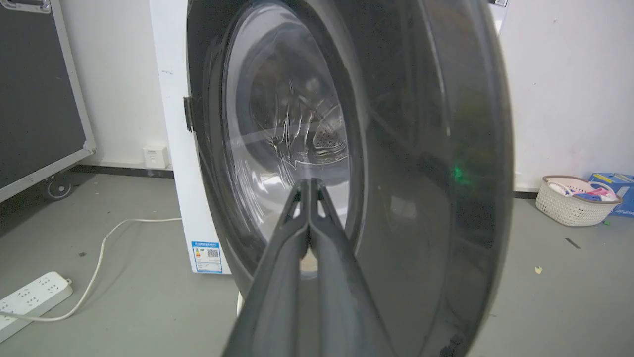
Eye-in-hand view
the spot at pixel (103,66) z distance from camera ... 923 millimetres
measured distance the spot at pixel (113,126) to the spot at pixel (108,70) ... 238 millimetres
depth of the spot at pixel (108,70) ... 930 millimetres
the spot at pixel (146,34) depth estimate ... 876 millimetres
